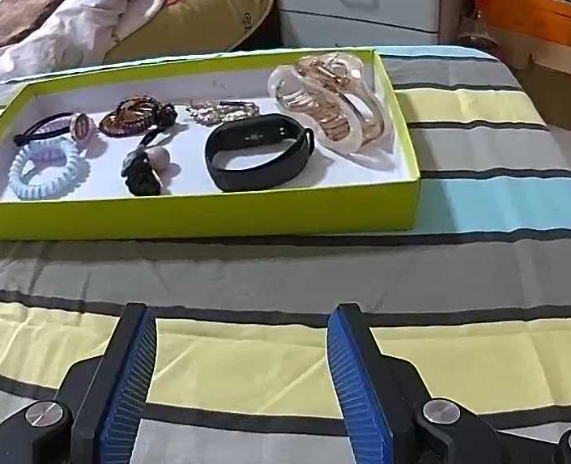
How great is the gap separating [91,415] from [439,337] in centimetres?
16.7

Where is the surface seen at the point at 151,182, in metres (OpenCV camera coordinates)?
(-0.076, -0.028, 0.275)

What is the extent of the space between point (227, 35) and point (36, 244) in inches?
33.19

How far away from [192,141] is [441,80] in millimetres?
197

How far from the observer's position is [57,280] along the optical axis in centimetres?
24.6

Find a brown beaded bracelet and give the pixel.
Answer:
(134, 117)

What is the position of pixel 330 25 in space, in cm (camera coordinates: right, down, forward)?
(10.8, -45.6, 104.2)

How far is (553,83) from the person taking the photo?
1.044 metres

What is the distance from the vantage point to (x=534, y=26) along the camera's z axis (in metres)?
1.000

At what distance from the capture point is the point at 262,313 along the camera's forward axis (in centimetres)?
22.7

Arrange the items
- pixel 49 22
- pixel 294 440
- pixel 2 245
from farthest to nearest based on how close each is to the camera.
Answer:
pixel 49 22 > pixel 2 245 > pixel 294 440

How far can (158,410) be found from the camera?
0.637 ft

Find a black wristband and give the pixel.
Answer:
(259, 155)

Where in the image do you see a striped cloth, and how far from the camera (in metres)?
[241,274], 0.244 metres

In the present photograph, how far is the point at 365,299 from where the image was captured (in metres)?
0.229

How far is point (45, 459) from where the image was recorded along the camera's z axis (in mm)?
68

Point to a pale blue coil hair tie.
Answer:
[45, 171]

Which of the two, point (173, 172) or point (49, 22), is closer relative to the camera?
point (173, 172)

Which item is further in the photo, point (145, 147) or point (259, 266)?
point (145, 147)

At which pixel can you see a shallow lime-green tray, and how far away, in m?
(185, 220), 0.250 m

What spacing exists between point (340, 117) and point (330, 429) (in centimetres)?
18.9

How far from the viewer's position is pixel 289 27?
1.098m
